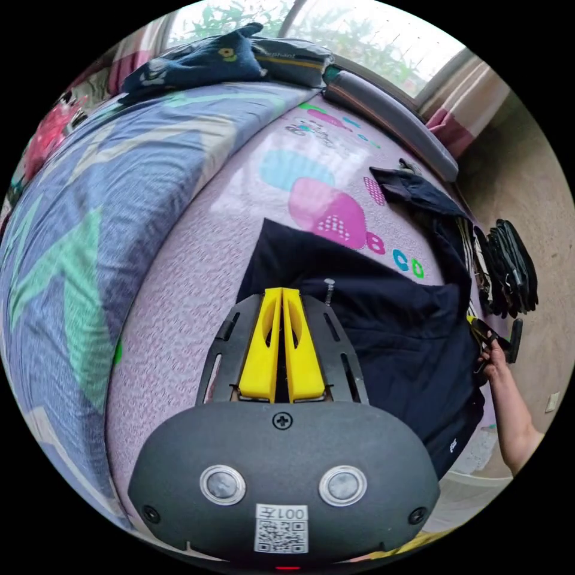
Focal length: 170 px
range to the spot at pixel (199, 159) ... 0.147 m.
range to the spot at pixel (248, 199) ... 0.203 m.
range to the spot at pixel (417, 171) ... 0.356 m.
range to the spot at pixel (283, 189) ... 0.226 m.
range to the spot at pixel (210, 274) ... 0.167 m.
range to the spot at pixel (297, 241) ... 0.176 m.
